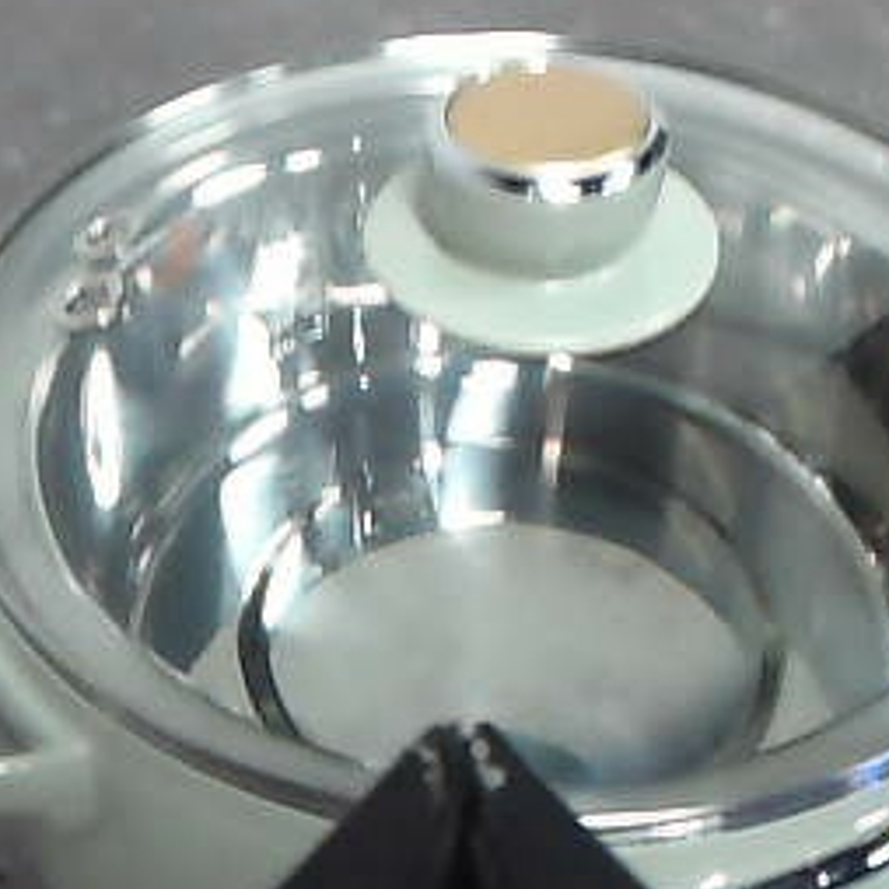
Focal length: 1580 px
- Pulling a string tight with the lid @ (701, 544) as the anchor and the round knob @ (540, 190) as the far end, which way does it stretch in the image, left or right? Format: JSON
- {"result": "left"}
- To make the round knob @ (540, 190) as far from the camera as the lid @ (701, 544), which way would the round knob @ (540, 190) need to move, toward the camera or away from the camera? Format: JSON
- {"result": "away from the camera"}
